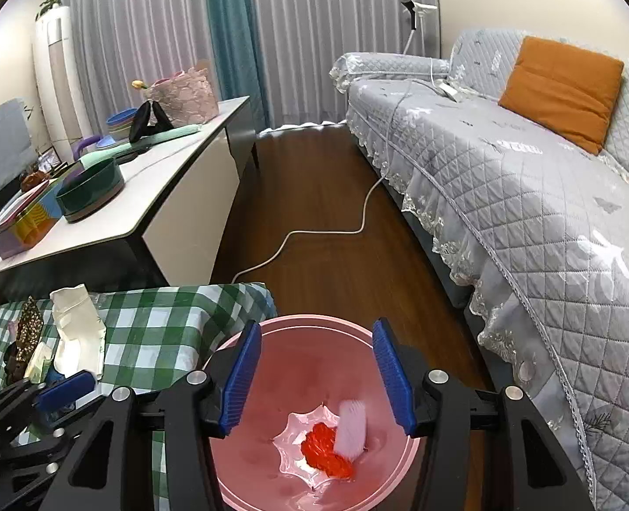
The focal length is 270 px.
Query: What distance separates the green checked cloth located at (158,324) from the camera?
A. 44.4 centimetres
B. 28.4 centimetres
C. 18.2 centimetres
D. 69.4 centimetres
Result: B
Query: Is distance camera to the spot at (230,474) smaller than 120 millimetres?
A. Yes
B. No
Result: B
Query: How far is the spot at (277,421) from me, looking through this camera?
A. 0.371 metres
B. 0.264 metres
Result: A
